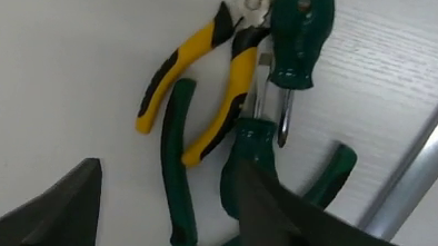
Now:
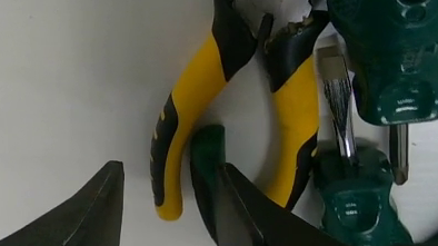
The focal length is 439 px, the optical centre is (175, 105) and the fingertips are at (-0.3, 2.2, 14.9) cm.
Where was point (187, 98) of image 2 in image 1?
[187, 51]
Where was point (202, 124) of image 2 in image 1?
[187, 73]
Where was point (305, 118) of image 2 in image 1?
[243, 79]
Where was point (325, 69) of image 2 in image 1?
[261, 61]
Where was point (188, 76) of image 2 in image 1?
[192, 40]
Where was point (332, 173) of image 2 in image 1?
[247, 116]
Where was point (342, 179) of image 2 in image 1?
[250, 119]
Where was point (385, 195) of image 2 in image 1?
[270, 132]
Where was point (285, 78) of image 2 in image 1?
[240, 51]
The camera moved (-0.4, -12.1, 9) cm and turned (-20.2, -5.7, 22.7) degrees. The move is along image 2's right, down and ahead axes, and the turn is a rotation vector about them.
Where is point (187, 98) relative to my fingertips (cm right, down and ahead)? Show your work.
Match in image 1: (187, 51)
Lens distortion: small
Corrected for the turn = (187, 51) rotated by (20.2, 5.7, -22.7) degrees = (177, -127)
Disparity in y = -127 - 98 = -225 px
Pixels from centre = -127 - 105 = -232 px
Depth = (focal length · move down - pixels from centre · move ahead) / disparity = (439 · (-12.1) - (-232) · 9) / (-225) = (-5311.9 - (-2088)) / (-225) = -3223.9 / (-225) = 14.3 cm
Right of the camera = (x - centre x) · depth / focal length = (187 - 175) · 14.3 / 439 = 0.4 cm
Down from the camera = (y - centre y) · depth / focal length = (98 - 105) · 14.3 / 439 = -0.2 cm
Offset = (right, down, depth) - fingertips = (0.4, -0.2, 14.3) - (-0.3, 2.2, 14.9) = (0.7, -2.4, -0.6) cm
Between the fingers? no
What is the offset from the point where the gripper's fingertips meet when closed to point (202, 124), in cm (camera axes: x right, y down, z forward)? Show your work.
Match in image 1: (187, 73)
Lens distortion: small
Corrected for the turn = (187, 73) rotated by (20.2, 5.7, -22.7) degrees = (186, -102)
Disparity in y = -102 - 124 = -226 px
Pixels from centre = -102 - 105 = -207 px
Depth = (focal length · move down - pixels from centre · move ahead) / disparity = (439 · (-12.1) - (-207) · 9) / (-226) = (-5311.9 - (-1863)) / (-226) = -3448.9 / (-226) = 15.3 cm
Right of the camera = (x - centre x) · depth / focal length = (202 - 175) · 15.3 / 439 = 0.9 cm
Down from the camera = (y - centre y) · depth / focal length = (124 - 105) · 15.3 / 439 = 0.7 cm
Offset = (right, down, depth) - fingertips = (0.9, 0.7, 15.3) - (-0.3, 2.2, 14.9) = (1.2, -1.5, 0.4) cm
Between the fingers? maybe
